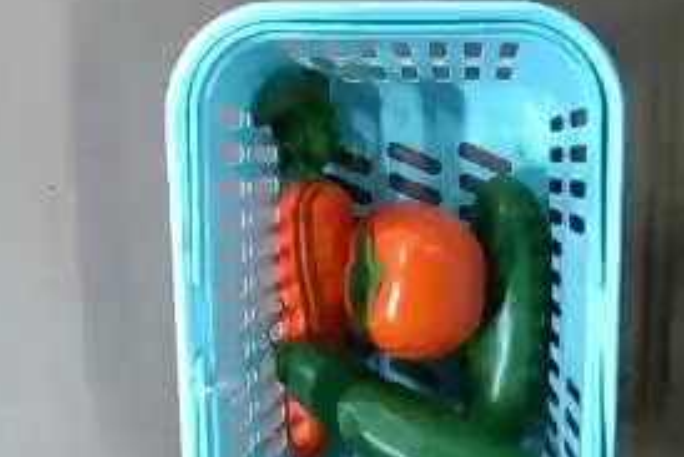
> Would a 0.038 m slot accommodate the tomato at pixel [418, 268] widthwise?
no
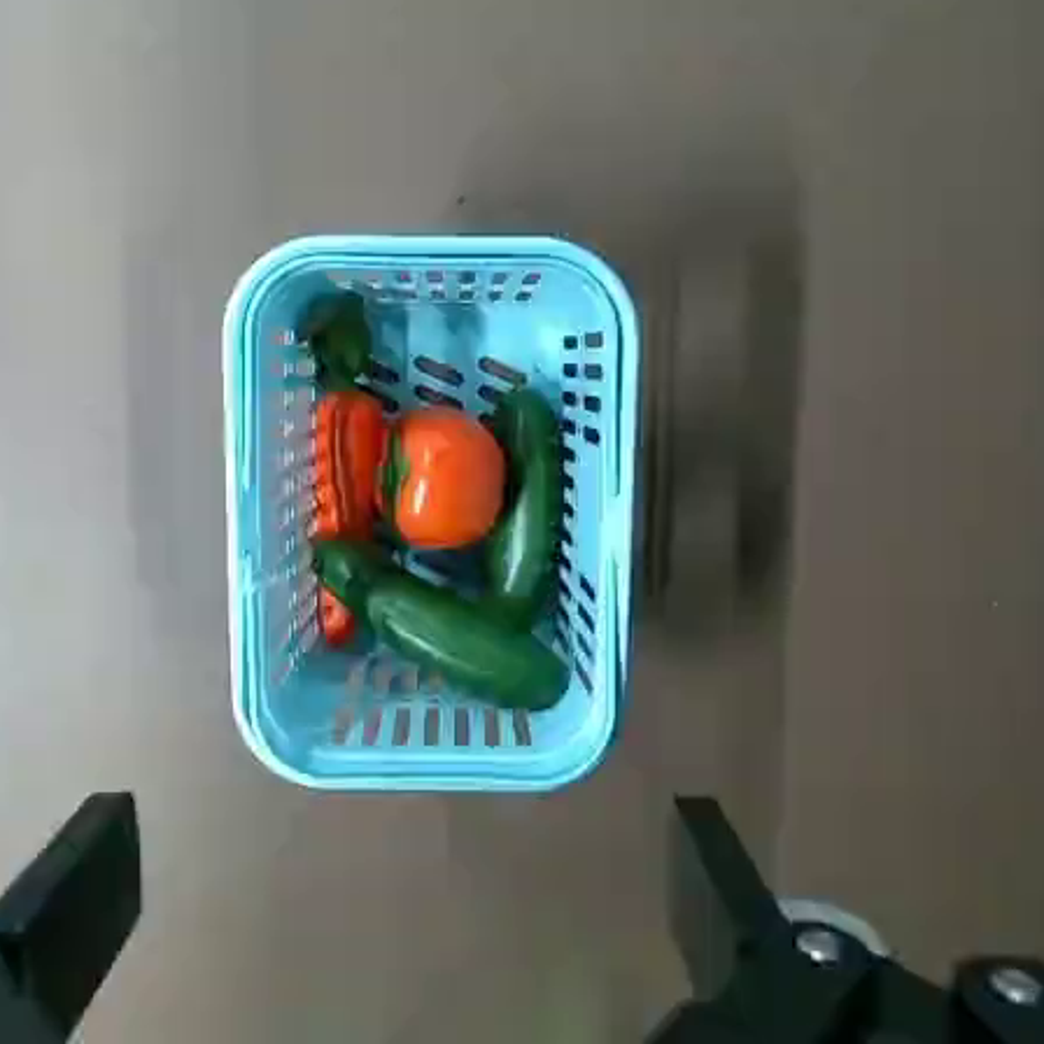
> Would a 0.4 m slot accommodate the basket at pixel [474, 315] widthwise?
yes
